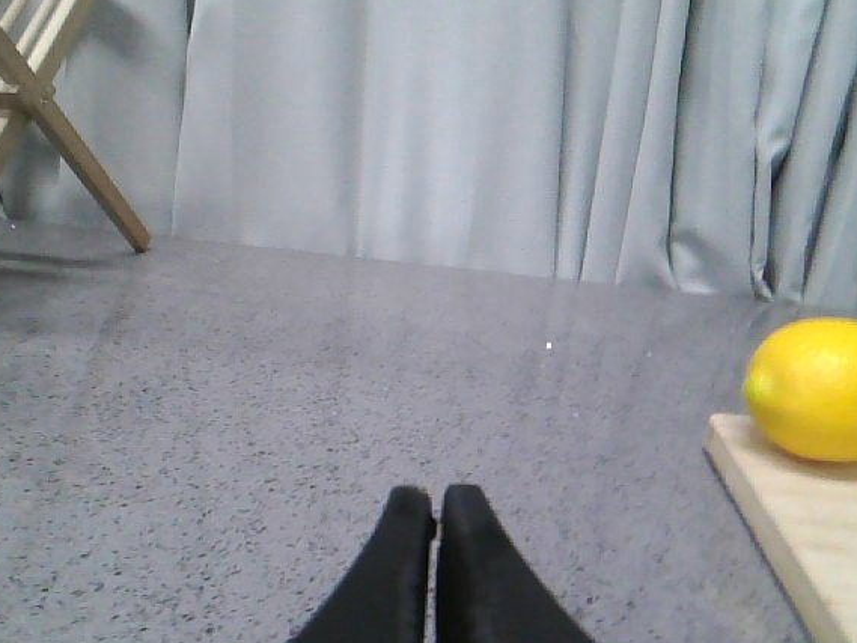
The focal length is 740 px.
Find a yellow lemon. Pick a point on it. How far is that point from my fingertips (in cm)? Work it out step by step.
Where the fingertips would meet: pixel (435, 537), depth ~ 11.6 cm
Yellow lemon: pixel (833, 387), depth ~ 32.0 cm
Ahead = object depth - fingertip depth = 32.0 - 11.6 = 20.4 cm
Right of the fingertips ~ 16.9 cm
Down from the fingertips ~ -0.7 cm
Total distance = sqrt(ahead**2 + right**2 + down**2) = sqrt(20.4**2 + 16.9**2 + (-0.7)**2) = 26.5 cm
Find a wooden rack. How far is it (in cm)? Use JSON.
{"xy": [14, 100], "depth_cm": 47.5}
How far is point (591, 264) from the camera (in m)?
0.70
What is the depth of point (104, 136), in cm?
68.5
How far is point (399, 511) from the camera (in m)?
0.10
